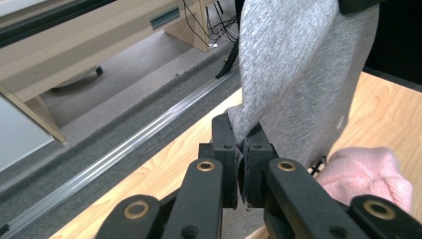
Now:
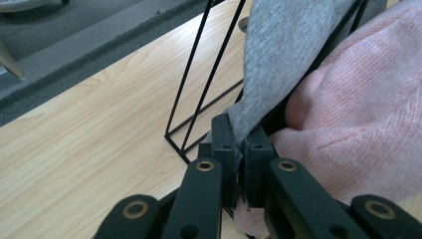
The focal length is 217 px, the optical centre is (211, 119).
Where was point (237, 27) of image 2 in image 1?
hidden
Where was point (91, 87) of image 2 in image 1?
[142, 174]
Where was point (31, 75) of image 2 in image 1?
[71, 139]
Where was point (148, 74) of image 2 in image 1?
[185, 161]
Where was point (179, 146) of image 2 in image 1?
hidden
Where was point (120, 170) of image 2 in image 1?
out of view
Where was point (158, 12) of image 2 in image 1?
[177, 74]
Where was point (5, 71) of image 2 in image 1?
[52, 139]
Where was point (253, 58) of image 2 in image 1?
moved
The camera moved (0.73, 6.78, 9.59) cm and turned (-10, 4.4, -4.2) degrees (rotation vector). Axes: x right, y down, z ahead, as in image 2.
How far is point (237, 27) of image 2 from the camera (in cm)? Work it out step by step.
In image 1: hidden, so can't triangulate
Estimated depth ≈ 36.3 cm
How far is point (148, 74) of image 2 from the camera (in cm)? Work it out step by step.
In image 1: (185, 161)
Lens distortion: small
Without the rotation = (185, 161) rotated by (10, -4.4, 4.2) degrees = (167, 120)
Disparity in y = 120 − 74 = 46 px
Pixels from centre = 120 − 119 = 1 px
Depth = (focal length × move down − pixels from centre × move ahead) / disparity = (217 × 6.78 − 1 × 9.59) / 46 = (1471.26 − 9.59) / 46 = 1461.67 / 46 = 31.8 cm
